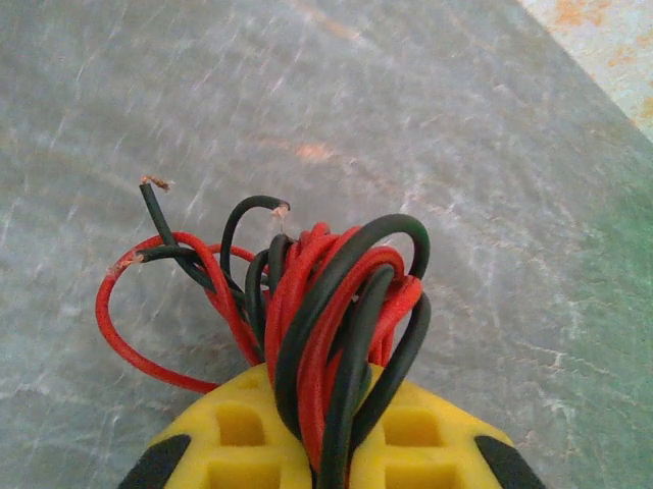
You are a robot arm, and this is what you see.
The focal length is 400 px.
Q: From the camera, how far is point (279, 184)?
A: around 7.6 inches
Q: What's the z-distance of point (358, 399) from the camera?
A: around 2.5 inches
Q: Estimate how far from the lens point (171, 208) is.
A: around 6.5 inches
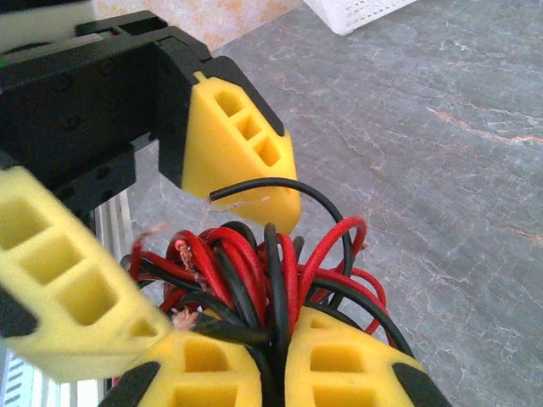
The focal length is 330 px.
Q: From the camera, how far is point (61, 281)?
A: around 2.9 inches
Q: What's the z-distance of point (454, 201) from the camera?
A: around 12.4 inches
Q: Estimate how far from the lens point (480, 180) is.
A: around 12.5 inches
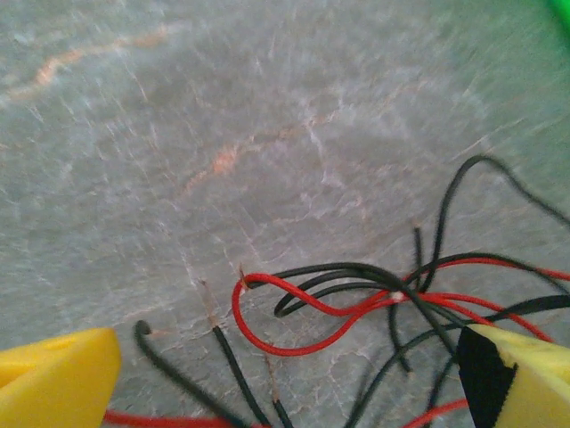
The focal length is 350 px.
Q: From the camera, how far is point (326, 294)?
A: around 7.4 inches
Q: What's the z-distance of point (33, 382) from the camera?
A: around 2.6 inches
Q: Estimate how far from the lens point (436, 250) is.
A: around 8.3 inches
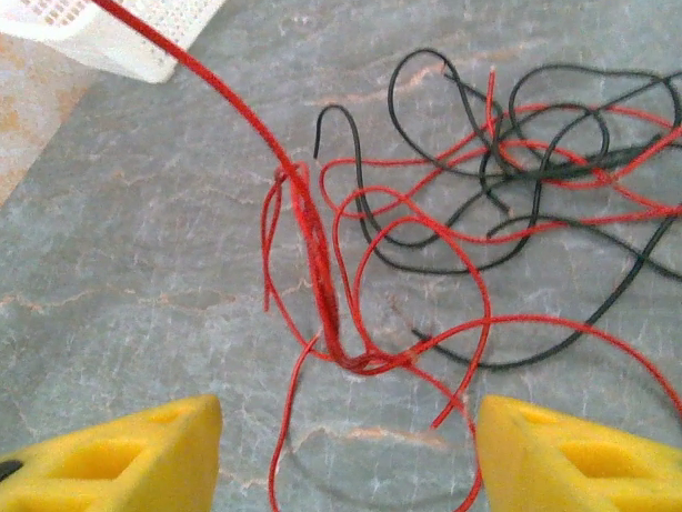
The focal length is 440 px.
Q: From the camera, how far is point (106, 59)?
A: around 17.5 inches
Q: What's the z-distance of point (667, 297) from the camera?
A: around 8.2 inches
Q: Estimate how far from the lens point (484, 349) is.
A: around 9.1 inches
